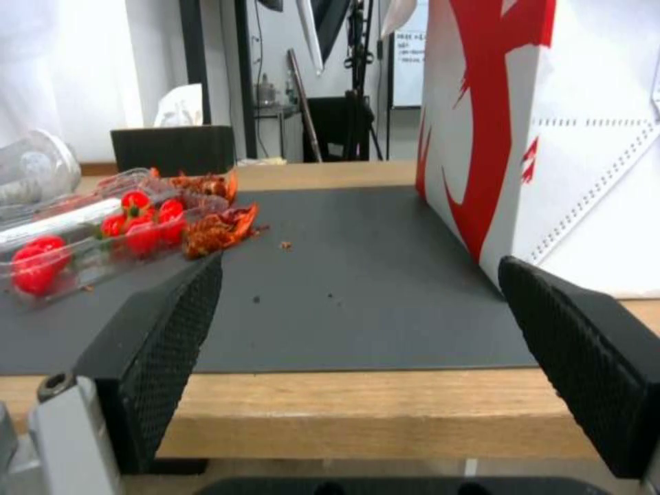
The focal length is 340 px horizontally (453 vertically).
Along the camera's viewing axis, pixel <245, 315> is 0.260 meters out.
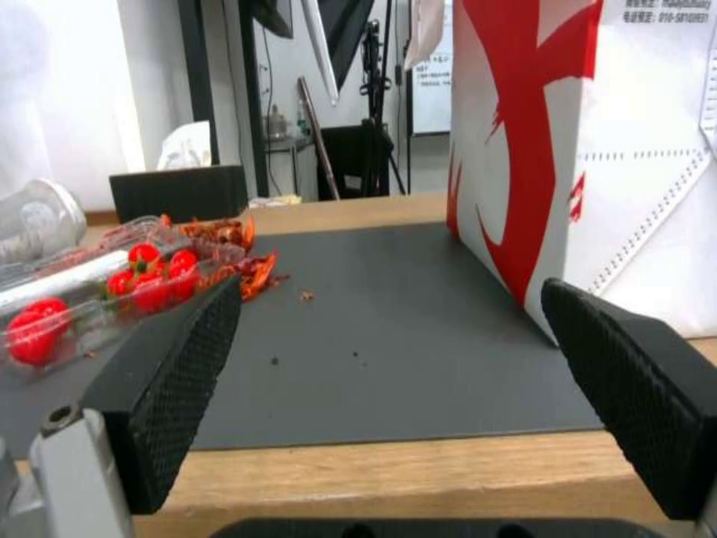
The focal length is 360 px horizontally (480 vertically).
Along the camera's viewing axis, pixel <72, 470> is 0.063 meters out.
